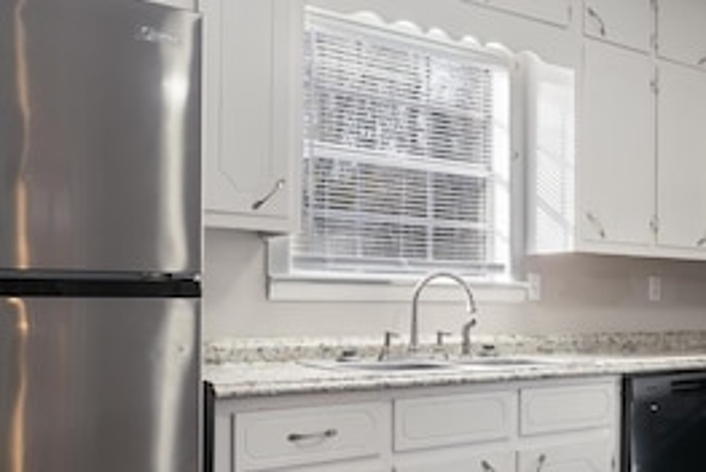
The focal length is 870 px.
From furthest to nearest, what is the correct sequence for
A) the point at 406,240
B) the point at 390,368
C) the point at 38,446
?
the point at 406,240 → the point at 390,368 → the point at 38,446

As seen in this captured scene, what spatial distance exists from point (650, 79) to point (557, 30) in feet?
1.69

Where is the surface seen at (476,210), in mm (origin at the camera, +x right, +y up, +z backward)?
(485, 98, -3354)

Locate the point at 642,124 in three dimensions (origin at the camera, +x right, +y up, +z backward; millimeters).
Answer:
(1159, 452, -3368)

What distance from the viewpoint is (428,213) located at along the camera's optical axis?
10.6 ft

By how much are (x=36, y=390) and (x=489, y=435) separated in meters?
1.26

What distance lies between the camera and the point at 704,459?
9.45 feet

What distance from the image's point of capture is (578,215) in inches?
126

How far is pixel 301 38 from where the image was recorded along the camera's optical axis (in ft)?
8.82

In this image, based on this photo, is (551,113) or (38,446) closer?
(38,446)

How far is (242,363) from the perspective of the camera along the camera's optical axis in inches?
109

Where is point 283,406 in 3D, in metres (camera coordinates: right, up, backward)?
(-0.16, -0.42, -2.18)

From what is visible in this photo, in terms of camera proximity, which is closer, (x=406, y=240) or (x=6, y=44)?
(x=6, y=44)

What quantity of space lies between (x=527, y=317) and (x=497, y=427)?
956 mm

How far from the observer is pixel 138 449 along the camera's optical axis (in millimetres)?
1780

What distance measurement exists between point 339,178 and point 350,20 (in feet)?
1.72

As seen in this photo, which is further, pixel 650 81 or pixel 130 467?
pixel 650 81

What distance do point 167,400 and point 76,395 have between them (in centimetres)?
17

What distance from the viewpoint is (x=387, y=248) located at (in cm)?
315

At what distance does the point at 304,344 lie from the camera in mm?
2892

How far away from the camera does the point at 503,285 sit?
3.31 metres

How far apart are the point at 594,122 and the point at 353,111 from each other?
0.91 meters

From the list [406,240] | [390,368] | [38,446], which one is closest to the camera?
[38,446]
